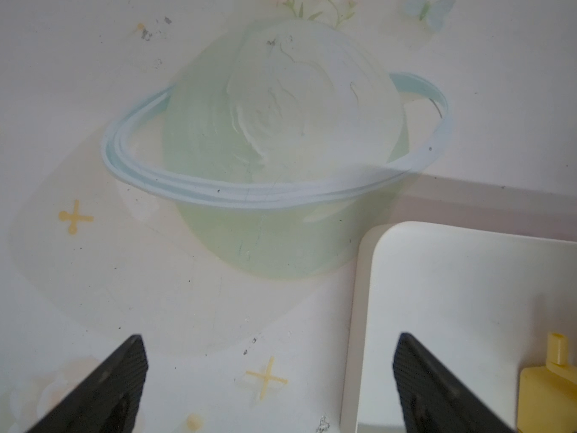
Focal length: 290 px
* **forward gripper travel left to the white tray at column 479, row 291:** 4.5 inches
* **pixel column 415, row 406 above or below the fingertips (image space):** below
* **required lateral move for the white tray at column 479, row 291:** right
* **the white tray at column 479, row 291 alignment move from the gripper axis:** 6.7 inches to the right, 3.5 inches down
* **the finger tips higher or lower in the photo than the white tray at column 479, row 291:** lower
